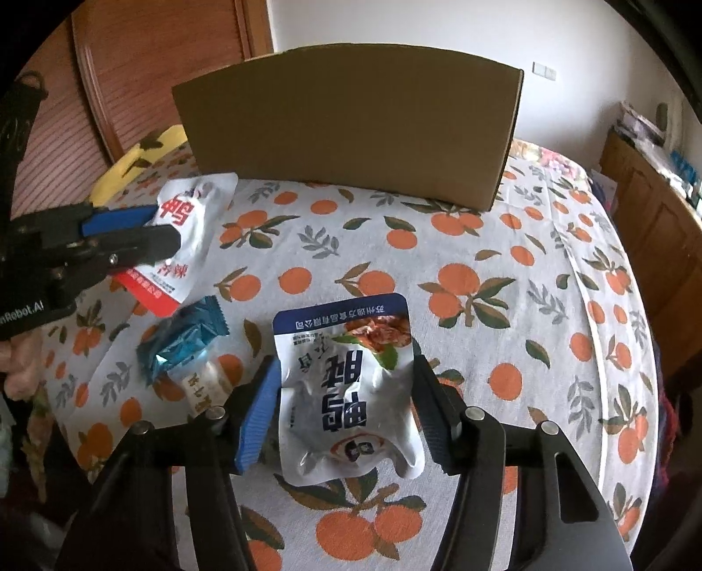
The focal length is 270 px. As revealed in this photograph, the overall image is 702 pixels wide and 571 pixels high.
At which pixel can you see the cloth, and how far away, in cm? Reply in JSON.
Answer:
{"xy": [505, 246], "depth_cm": 17.2}

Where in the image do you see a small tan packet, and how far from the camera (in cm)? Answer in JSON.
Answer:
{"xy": [206, 387], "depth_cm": 11.7}

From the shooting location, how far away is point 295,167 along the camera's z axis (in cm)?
22.4

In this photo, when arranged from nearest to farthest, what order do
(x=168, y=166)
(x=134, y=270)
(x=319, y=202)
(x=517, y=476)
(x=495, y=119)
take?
(x=517, y=476)
(x=134, y=270)
(x=495, y=119)
(x=319, y=202)
(x=168, y=166)

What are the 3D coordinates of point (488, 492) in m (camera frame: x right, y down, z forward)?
(0.034, 0.046, 0.043)

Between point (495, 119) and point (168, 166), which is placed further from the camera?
point (168, 166)

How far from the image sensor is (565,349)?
11.9 cm

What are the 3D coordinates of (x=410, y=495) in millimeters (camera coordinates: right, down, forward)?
(29, 87, 89)

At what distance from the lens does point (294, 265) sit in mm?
172

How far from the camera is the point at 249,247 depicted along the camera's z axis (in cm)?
18.7

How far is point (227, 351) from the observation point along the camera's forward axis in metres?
0.137

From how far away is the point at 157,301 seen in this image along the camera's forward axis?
112 millimetres

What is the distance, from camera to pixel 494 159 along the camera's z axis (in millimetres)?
156

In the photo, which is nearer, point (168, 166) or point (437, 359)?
point (437, 359)

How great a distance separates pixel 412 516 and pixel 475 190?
214 millimetres

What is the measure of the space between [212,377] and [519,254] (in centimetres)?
21.2

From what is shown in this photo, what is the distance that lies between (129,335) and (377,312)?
17.0 centimetres

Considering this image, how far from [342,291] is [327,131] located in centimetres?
12.8

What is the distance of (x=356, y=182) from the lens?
21.9 centimetres

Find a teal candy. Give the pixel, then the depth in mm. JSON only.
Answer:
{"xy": [184, 343], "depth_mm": 127}

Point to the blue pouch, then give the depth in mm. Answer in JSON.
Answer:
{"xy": [347, 395], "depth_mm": 99}
